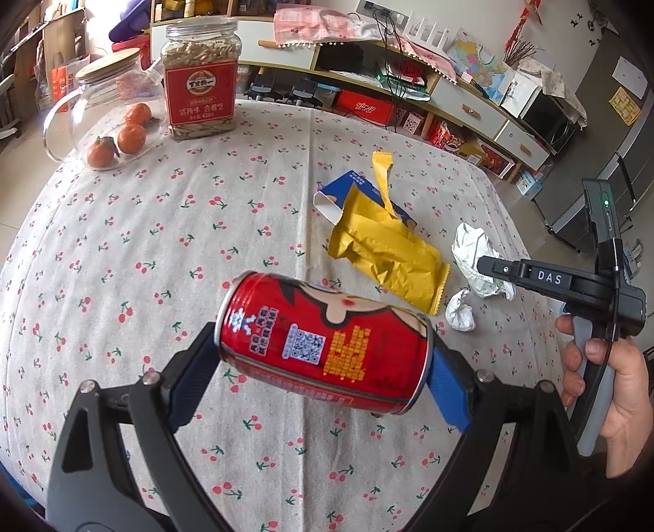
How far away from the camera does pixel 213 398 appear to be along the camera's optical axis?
13.4cm

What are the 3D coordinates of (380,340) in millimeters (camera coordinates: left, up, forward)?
(-24, -31, 89)

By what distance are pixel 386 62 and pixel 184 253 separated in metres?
1.206

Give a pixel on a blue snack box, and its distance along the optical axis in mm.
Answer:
[341, 186], 235 mm

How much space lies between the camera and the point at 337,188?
232mm

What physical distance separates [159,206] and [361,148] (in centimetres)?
26.6

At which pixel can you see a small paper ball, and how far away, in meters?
[460,313], 0.203 meters

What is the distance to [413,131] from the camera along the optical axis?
1131mm

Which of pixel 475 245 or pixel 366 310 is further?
pixel 475 245

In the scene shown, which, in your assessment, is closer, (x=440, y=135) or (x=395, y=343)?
(x=395, y=343)

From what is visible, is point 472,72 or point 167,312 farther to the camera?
point 472,72

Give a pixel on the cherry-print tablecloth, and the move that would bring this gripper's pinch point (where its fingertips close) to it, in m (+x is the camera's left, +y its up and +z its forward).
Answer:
(164,228), offset (0.132, 0.059, 0.059)

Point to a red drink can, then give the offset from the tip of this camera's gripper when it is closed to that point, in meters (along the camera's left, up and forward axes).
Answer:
(323, 340), offset (-0.003, 0.005, -0.042)

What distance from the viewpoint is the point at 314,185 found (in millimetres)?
258

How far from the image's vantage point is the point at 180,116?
9.00 inches

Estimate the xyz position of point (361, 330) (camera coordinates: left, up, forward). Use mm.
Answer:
(-17, -27, 91)

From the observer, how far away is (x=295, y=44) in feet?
2.427

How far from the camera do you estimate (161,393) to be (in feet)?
0.204

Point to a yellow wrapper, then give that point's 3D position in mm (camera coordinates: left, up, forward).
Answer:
(388,253), at (-60, 3, 205)

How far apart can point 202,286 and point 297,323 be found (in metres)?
0.115

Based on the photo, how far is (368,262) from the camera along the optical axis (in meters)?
0.206

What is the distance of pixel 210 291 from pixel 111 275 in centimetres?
9.2
